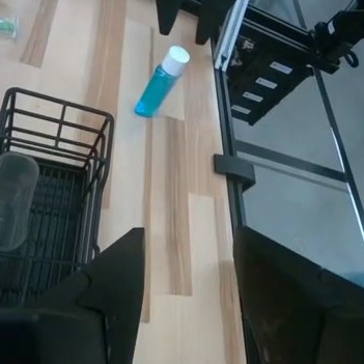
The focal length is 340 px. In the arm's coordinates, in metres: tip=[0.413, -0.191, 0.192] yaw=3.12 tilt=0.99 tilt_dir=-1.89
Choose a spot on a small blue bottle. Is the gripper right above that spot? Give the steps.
Small blue bottle: at (161, 80)
Spot straight below the gripper: (72, 331)
Gap right in the image ≈ 0.044 m
Gap up in the image ≈ 0.236 m
Image right, in the arm's axes = (cos(yaw), sin(yaw)) = (cos(3.12), sin(3.12)) = (-1.000, 0.022)
Image up, in the arm's axes = (-sin(yaw), cos(yaw)) = (-0.022, -1.000)
Move = gap right × image right + gap up × image up = 0.044 × (-1.000, 0.022) + 0.236 × (-0.022, -1.000) = (-0.049, -0.235) m
New position = tip + move = (0.413, -0.191) + (-0.049, -0.235) = (0.364, -0.426) m
Length of the move = √((-0.049)² + (-0.235)²) = 0.240 m
Lined up (within 0.02 m)? 0.240 ≥ 0.02, so no
